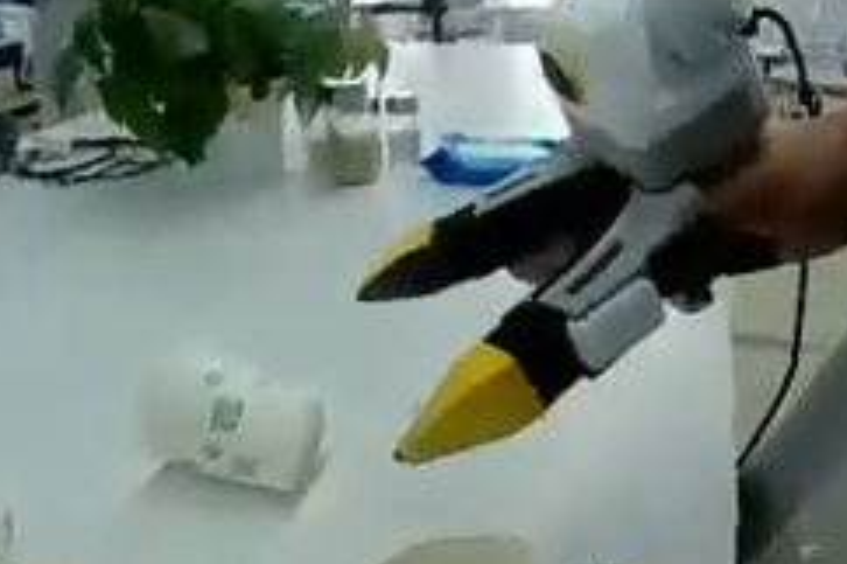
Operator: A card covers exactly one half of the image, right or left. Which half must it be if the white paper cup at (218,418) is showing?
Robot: right
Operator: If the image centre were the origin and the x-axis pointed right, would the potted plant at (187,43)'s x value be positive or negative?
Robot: negative
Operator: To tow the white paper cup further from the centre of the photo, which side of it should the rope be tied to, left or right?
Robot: left
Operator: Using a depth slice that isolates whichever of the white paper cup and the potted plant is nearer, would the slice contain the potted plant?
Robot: no
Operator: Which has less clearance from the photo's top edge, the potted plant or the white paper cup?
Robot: the potted plant
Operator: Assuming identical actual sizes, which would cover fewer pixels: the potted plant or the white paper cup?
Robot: the potted plant
